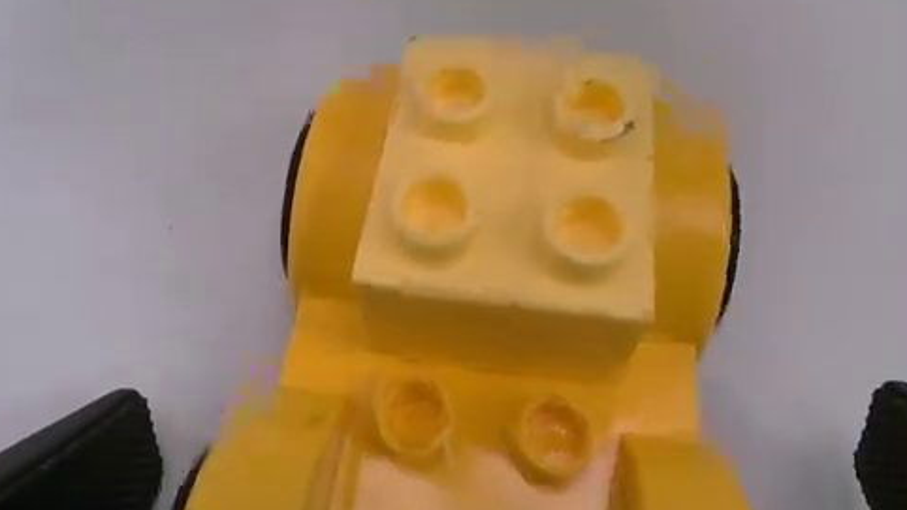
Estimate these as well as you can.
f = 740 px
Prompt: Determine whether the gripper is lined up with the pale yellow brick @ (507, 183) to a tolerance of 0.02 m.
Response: No

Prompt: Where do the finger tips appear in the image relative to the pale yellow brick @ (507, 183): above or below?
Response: Below

